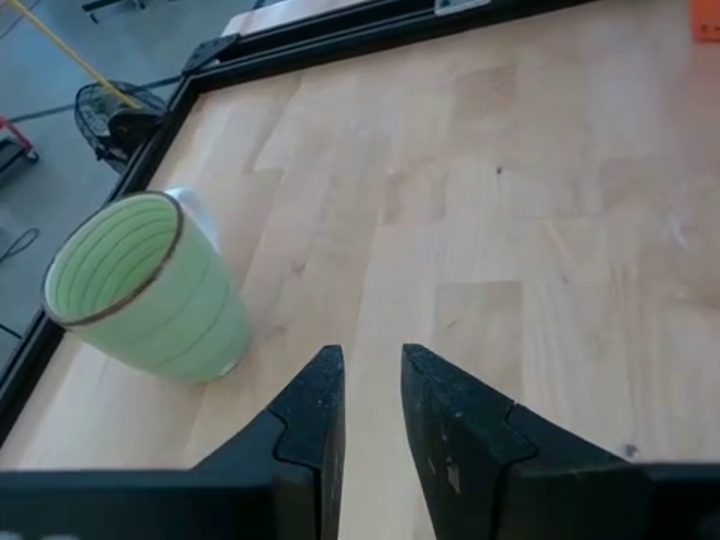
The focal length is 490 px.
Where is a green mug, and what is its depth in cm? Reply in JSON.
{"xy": [141, 293], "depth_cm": 22.7}
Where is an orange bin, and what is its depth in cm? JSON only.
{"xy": [717, 21], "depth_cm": 31.8}
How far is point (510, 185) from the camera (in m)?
0.319
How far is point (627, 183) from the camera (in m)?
0.287
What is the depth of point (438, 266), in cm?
30.2
